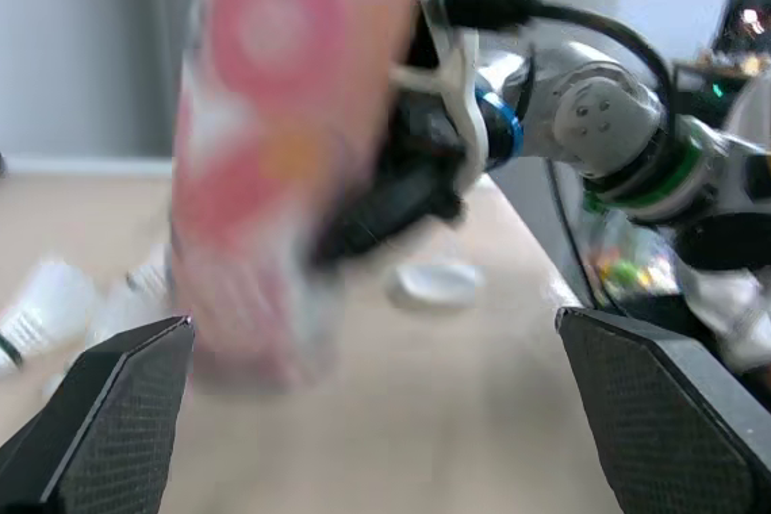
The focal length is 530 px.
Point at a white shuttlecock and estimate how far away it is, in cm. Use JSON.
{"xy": [52, 310], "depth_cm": 34.8}
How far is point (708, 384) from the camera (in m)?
0.07
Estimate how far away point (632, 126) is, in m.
0.29
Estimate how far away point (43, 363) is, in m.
0.34
